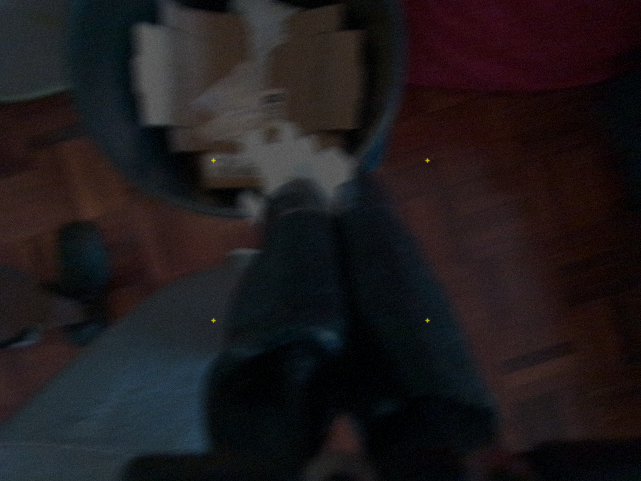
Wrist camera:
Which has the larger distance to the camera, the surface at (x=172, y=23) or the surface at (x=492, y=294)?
the surface at (x=492, y=294)
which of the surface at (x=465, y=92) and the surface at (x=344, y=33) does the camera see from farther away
the surface at (x=465, y=92)
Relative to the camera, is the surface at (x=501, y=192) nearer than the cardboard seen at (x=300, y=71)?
no
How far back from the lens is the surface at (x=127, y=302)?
658 mm
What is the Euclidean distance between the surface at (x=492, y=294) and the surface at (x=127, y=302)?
602 mm
